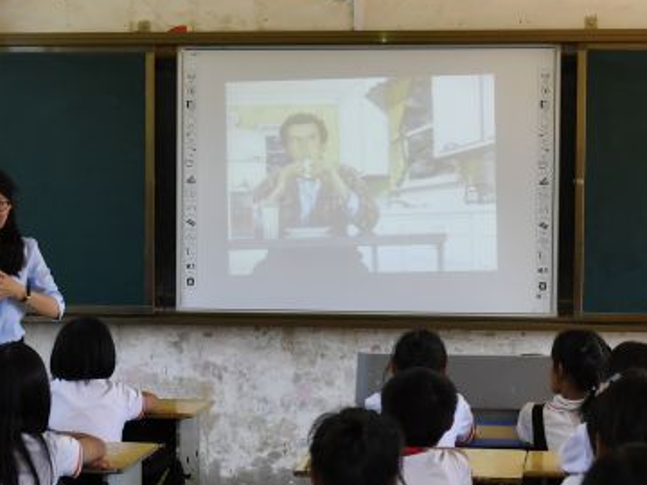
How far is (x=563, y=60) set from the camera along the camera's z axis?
575cm

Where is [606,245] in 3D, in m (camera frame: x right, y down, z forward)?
(1.17, 0.01, 5.73)

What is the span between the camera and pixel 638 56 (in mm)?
5701

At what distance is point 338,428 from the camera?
2.37 meters

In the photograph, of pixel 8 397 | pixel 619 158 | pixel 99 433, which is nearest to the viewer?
pixel 8 397

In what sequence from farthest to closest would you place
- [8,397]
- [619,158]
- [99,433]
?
[619,158], [99,433], [8,397]

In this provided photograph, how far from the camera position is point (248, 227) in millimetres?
5982

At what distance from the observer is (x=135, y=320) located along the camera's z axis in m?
6.03

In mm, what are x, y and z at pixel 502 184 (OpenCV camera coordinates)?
(750, -243, 5815)

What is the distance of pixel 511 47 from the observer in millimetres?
5772

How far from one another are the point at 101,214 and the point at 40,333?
0.65m

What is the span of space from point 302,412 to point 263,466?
0.30m

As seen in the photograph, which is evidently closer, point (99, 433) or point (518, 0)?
point (99, 433)

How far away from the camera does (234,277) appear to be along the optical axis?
5.99 m

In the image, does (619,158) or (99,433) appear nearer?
(99,433)

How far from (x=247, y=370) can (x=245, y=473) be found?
46 cm

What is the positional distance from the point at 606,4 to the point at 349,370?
188 centimetres

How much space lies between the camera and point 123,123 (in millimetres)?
5989

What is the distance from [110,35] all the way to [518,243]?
195cm

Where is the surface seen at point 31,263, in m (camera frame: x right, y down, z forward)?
(-0.98, 0.07, 4.63)

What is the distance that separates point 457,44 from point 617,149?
31.2 inches

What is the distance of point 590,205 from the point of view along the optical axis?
573cm
